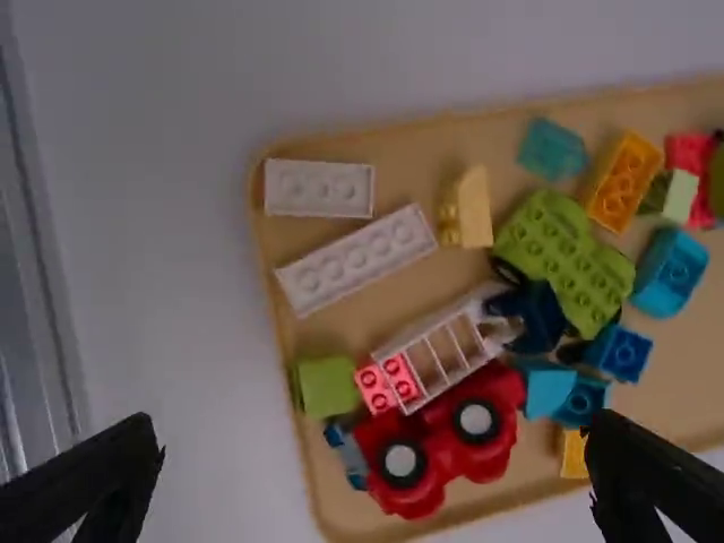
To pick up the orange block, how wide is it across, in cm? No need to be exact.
4 cm.
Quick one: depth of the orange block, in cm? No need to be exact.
30 cm.
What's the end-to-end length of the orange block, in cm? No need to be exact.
7 cm.
